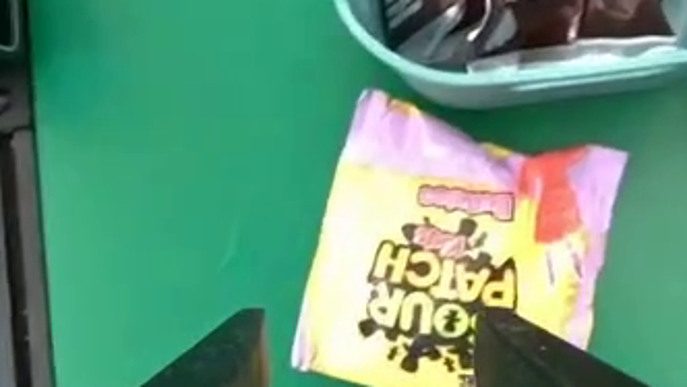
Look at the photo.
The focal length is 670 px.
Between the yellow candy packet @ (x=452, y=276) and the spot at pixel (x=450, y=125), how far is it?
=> 4.1 cm.
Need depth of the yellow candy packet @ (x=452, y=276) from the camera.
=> 17.8 cm.
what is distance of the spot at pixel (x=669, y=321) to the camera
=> 17.7 cm.
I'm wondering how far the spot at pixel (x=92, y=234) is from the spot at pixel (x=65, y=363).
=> 4.1 cm.
